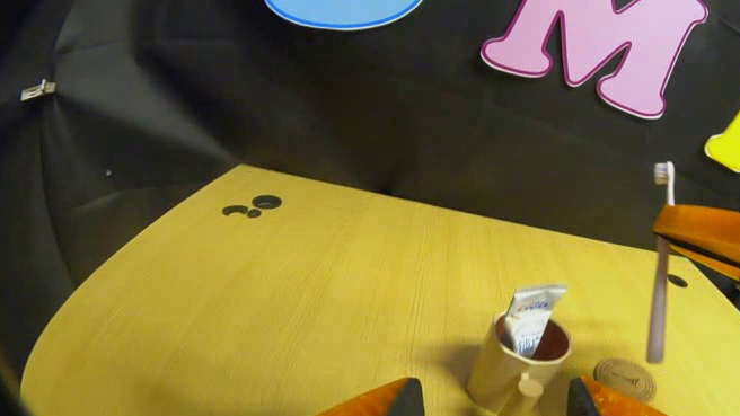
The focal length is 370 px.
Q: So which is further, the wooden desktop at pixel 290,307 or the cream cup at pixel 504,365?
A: The wooden desktop is further away.
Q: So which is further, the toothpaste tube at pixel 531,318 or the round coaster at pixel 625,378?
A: The round coaster is further away.
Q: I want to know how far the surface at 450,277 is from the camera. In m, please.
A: The camera is 0.506m from the surface at 450,277.
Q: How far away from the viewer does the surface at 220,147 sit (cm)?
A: Looks like 69.0cm.
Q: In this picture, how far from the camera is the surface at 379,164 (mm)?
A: Around 672mm.
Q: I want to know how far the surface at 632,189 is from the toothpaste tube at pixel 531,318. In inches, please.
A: Roughly 19.8in.
